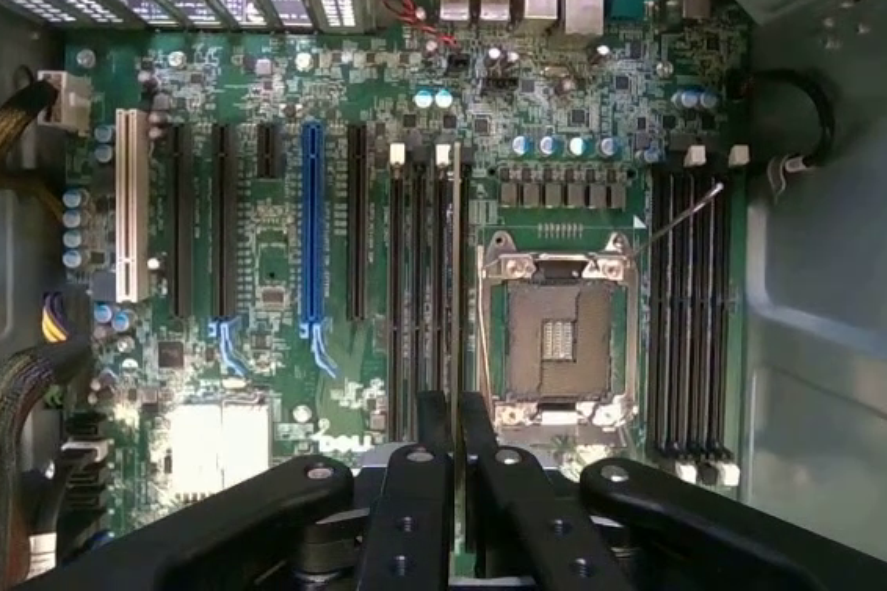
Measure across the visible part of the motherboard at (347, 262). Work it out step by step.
Physical span ~ 31.8 cm
Opposite edges: (71, 283), (743, 232)
Span in the image = sqrt((743 - 71)**2 + (283 - 232)**2) = 674 px
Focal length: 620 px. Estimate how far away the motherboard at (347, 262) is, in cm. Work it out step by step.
Depth = focal length * physical span / span in the image = 620 * 31.8 / 674 = 29.3 cm
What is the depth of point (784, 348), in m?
0.269
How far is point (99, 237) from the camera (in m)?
0.284
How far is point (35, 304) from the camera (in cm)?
27.3
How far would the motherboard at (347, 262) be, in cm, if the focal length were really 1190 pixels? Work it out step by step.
Depth = focal length * physical span / span in the image = 1190 * 31.8 / 674 = 56.1 cm
